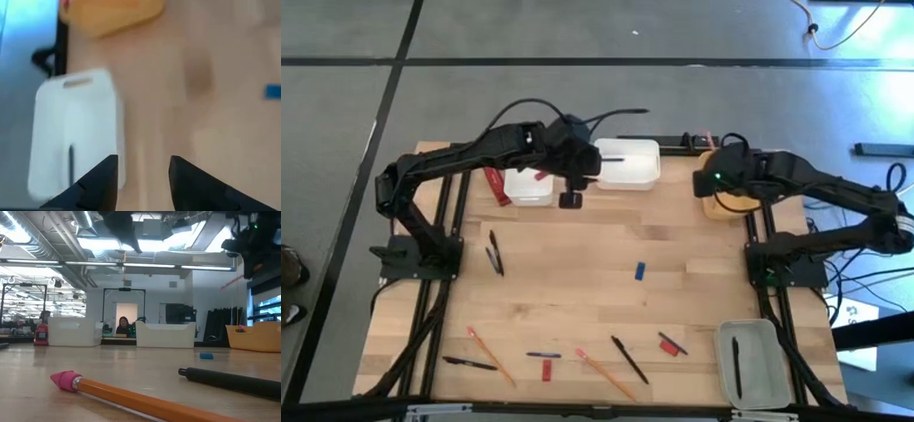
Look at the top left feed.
Q1. So is the wider white bin at (x=74, y=132) left of the fingers, or right of them? Use a full sentence.
A1. Relative to the end effector, the wider white bin at (x=74, y=132) falls on the left.

Q2. If the hand keeps moving straight where it points, how far until the fingertips are level with the wider white bin at (x=74, y=132)? (Unit: mm) Use a full sentence.
A2. Depth-wise, along the approach, the wider white bin at (x=74, y=132) lies in front of the fingers by 308 mm.

